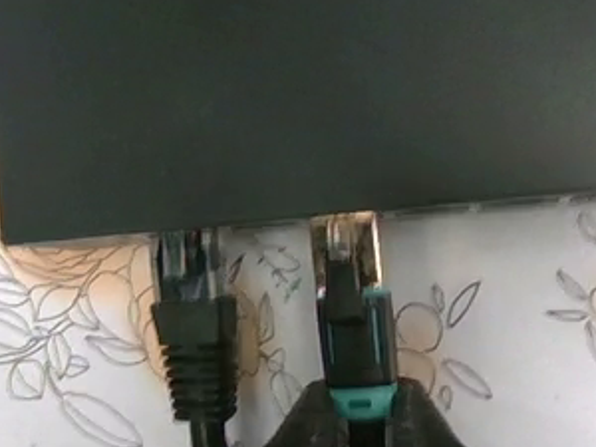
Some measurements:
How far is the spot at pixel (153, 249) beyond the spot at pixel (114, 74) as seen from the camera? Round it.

0.03 metres.

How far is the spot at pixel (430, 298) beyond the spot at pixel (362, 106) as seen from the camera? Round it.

0.02 metres.

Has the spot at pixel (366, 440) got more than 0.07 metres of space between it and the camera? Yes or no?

Yes.

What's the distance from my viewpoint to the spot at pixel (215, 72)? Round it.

0.13 metres.

